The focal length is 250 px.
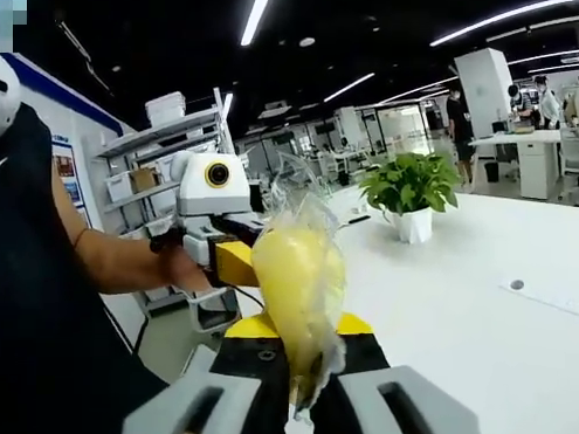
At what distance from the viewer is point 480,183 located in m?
3.15

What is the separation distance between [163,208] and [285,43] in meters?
3.02

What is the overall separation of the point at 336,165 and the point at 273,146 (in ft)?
4.96

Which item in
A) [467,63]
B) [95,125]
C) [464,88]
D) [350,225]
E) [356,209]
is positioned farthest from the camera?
[464,88]

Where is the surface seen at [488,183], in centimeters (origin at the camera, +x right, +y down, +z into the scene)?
(319.0, -50.0, 299.6)

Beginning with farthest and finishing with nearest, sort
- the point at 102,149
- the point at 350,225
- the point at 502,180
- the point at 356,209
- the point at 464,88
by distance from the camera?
1. the point at 464,88
2. the point at 502,180
3. the point at 102,149
4. the point at 356,209
5. the point at 350,225

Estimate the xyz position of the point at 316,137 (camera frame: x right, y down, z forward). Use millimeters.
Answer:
(632, -1887, 5624)

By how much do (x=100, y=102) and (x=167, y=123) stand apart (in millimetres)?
1656

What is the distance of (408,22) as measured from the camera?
249.6 centimetres

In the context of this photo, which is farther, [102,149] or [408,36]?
[408,36]

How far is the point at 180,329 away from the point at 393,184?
2.23 meters

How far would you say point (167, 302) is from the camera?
94.96 inches

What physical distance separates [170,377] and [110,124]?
3.22 meters

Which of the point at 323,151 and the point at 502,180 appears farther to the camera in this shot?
the point at 323,151

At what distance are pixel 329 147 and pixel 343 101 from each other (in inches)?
51.93

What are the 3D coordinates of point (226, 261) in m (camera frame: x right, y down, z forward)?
(-0.045, 0.032, 0.170)

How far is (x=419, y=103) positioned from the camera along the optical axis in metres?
4.81

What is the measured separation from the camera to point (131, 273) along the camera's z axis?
12.65 inches

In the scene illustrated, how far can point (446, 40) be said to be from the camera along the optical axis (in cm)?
266.3

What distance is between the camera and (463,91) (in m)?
3.87

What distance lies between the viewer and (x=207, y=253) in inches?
7.45

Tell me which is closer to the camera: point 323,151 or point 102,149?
point 102,149

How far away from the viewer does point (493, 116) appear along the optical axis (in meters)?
3.44
